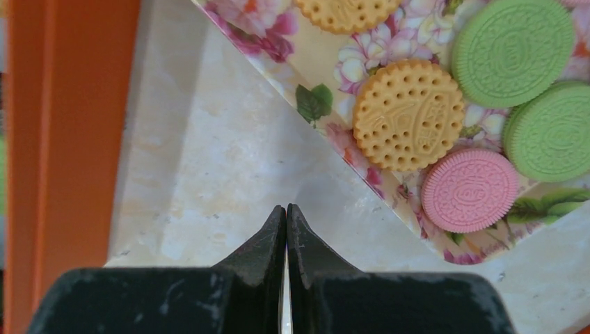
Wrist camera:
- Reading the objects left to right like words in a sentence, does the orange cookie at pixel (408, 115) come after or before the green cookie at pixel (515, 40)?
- before
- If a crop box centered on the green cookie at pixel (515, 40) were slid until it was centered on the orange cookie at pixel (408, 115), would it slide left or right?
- left
